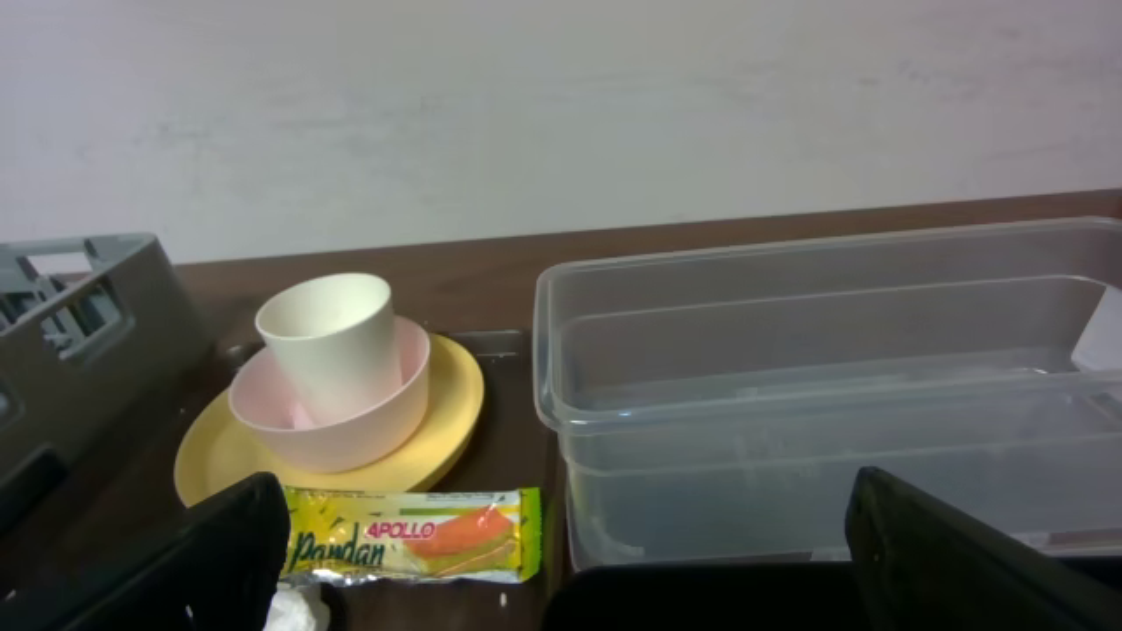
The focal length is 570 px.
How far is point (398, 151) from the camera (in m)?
0.578
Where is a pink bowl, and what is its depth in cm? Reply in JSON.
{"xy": [333, 447], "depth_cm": 31.3}
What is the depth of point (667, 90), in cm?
54.3
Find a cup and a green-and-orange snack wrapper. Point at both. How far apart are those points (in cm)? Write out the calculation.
Cup: pixel (347, 367), depth: about 30.9 cm
Green-and-orange snack wrapper: pixel (363, 535), depth: about 26.9 cm
Difference across the image: about 7.9 cm
Depth difference = 30.9 - 26.9 = 4.0 cm
Straight-line distance = sqrt(difference across the image^2 + depth difference^2) = sqrt(7.9^2 + 4.0^2) = 8.9 cm
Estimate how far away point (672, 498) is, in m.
0.237
